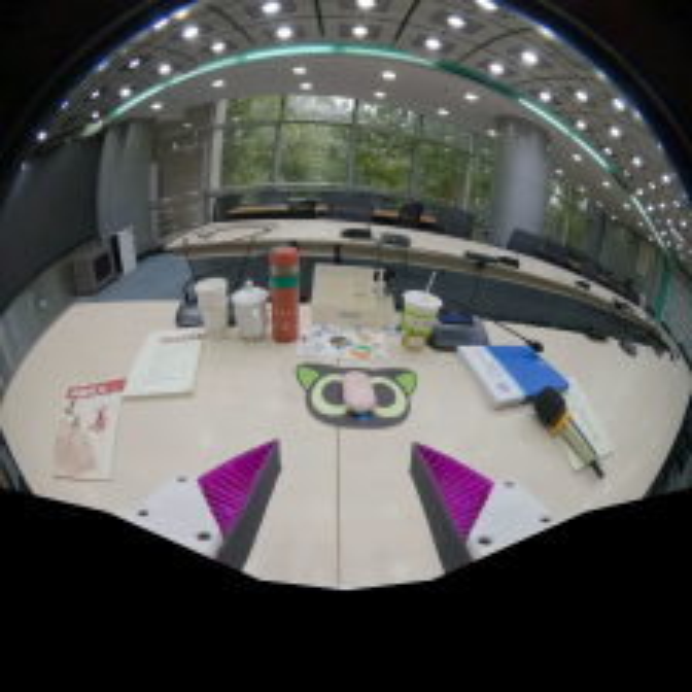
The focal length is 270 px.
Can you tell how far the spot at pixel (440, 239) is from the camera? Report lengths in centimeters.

216.5

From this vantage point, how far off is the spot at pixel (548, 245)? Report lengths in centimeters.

339.7

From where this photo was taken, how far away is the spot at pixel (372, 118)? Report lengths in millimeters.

3742

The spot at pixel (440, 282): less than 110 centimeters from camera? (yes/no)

no

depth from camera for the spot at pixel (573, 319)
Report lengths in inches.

99.8

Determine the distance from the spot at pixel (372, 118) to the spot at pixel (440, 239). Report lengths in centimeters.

373.4

